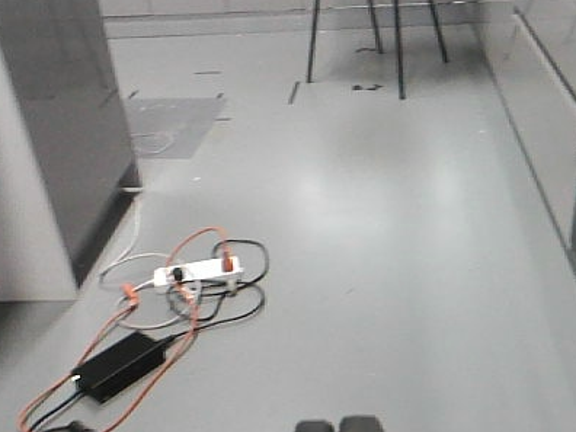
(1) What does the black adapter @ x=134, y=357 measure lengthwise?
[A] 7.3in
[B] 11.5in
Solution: A
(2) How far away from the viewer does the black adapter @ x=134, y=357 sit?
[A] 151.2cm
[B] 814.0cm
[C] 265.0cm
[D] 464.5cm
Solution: A
